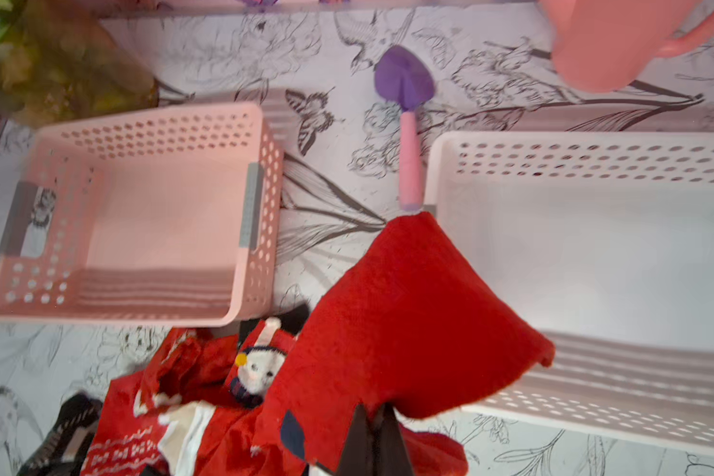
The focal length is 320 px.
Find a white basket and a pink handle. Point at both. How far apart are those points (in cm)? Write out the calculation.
White basket: at (640, 241), depth: about 30.7 cm
Pink handle: at (410, 149), depth: about 34.8 cm
Offset across the image: about 23.3 cm
Depth offset = 34.8 - 30.7 = 4.1 cm
Straight-line distance = sqrt(offset across the image^2 + depth offset^2) = sqrt(23.3^2 + 4.1^2) = 23.7 cm
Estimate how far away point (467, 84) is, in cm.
38.5
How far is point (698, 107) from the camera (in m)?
0.331
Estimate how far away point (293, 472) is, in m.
0.252
